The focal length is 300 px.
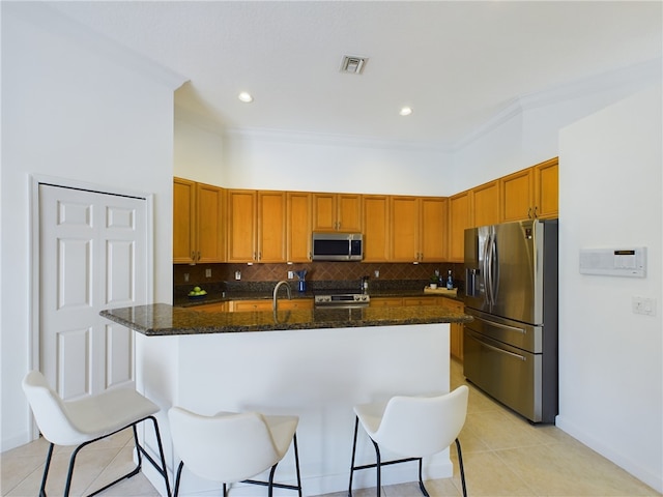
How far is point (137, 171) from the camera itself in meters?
2.71

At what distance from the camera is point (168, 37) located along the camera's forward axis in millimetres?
2348

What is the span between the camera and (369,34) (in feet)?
7.53

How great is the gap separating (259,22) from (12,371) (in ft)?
9.95

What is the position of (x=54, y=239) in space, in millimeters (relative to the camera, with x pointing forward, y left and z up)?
(2273, 2113, 67)

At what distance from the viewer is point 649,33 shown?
227 centimetres

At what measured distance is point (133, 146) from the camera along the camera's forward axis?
2676 millimetres

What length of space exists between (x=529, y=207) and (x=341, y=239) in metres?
2.24

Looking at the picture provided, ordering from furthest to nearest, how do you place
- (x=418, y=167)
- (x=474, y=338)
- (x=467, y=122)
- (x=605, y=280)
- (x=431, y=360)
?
(x=418, y=167)
(x=467, y=122)
(x=474, y=338)
(x=605, y=280)
(x=431, y=360)

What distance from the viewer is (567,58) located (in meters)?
2.55

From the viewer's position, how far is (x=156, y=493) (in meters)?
1.71

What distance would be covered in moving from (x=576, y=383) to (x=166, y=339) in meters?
2.97

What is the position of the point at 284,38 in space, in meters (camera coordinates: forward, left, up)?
(2.35, 0.37, 1.65)

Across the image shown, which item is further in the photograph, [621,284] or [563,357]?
[563,357]

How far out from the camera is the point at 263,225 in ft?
13.6

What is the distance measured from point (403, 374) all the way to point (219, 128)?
379cm

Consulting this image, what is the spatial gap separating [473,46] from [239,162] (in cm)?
305

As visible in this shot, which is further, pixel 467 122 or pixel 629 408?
pixel 467 122

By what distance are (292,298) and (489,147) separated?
328cm

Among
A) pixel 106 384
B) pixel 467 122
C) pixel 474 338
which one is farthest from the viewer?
pixel 467 122

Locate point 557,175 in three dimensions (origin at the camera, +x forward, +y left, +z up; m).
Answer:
(2.69, -2.04, 0.66)

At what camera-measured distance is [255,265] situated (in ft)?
14.4

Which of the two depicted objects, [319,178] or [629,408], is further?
[319,178]
